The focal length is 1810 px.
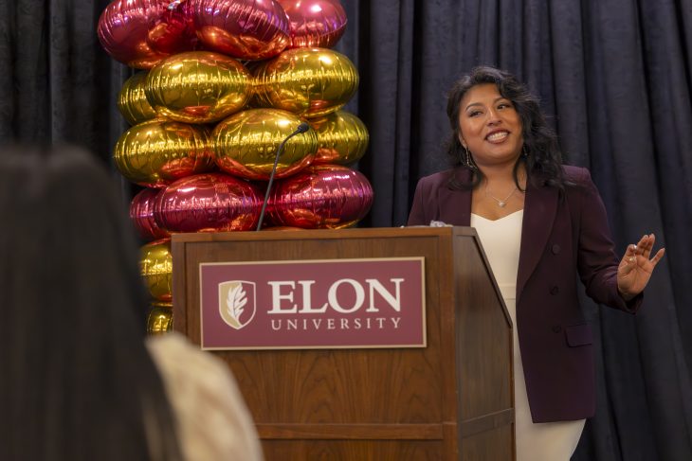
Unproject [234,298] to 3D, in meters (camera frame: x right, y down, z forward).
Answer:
(-0.24, 0.15, 3.94)

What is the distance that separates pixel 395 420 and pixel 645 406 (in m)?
4.19

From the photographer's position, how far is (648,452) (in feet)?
25.6

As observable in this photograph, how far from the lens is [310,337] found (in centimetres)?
387

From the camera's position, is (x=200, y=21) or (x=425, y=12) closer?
(x=200, y=21)

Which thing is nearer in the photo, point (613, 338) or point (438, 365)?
point (438, 365)

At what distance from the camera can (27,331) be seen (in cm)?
140

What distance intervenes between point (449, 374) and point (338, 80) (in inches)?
122

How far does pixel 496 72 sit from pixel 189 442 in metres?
4.42

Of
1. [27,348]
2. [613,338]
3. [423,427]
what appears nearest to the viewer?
[27,348]

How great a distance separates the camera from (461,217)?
552 centimetres

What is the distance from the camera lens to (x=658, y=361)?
7.68 metres

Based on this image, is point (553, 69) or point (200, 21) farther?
point (553, 69)

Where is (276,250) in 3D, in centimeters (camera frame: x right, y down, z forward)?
(-15, 4, 393)

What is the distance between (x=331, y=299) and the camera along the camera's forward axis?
3.84 m

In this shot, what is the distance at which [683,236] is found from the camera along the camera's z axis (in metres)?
7.77

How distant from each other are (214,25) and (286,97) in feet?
1.42

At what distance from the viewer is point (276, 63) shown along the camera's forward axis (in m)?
6.81

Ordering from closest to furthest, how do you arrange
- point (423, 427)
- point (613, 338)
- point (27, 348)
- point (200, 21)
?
1. point (27, 348)
2. point (423, 427)
3. point (200, 21)
4. point (613, 338)

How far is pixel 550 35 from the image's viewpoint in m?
8.01

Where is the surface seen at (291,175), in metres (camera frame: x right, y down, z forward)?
(-0.21, -0.21, 6.88)

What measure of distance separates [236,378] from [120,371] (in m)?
2.51

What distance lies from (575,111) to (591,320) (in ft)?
2.97
